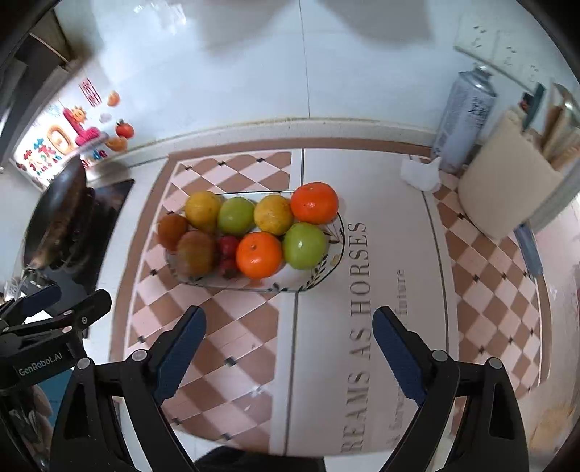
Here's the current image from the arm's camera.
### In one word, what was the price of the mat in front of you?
Unknown

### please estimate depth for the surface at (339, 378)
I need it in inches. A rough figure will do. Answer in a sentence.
The distance between the lens and the surface at (339, 378) is 10 in.

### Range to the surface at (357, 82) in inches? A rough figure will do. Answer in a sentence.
The surface at (357, 82) is at a depth of 12 in.

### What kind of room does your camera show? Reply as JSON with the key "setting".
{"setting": "kitchen"}

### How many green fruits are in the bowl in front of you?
There are two green fruits in the bowl.

